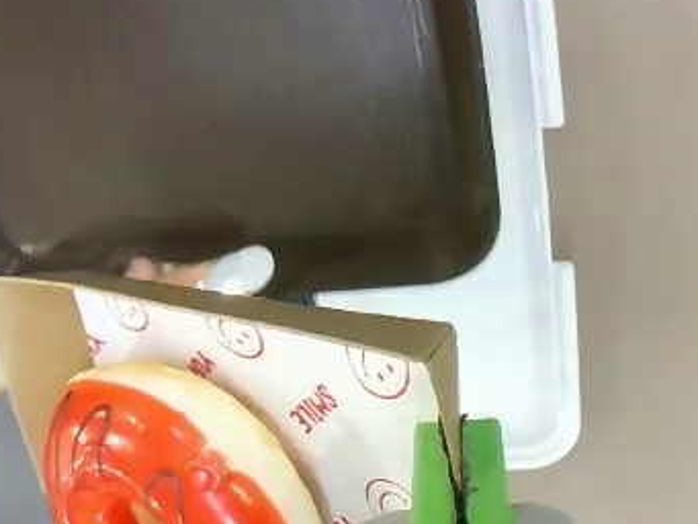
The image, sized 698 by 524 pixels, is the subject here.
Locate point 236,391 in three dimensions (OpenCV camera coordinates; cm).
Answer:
(-2.7, 3.1, 17.2)

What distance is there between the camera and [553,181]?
1.673ft

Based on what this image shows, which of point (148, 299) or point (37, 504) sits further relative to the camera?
point (37, 504)

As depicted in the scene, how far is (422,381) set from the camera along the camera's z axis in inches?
5.67

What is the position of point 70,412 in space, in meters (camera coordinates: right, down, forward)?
(-0.070, 0.037, 0.175)

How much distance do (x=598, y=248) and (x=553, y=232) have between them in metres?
0.036

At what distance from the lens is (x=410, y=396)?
0.147 m

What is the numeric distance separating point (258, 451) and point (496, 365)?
16.87 inches

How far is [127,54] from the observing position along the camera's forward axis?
330mm

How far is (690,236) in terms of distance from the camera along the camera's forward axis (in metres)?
0.504

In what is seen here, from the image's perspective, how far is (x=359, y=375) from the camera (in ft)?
0.501

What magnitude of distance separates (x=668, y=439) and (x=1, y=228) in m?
0.527

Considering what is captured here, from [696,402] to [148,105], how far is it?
1.565ft

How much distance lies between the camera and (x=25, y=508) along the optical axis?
2168 millimetres

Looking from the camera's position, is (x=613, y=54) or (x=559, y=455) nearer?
(x=613, y=54)

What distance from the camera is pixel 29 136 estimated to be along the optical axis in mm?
356

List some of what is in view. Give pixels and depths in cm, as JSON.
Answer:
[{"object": "red-glazed donut", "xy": [162, 484], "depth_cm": 15.8}, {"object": "paper liner", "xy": [297, 394], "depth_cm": 16.3}]
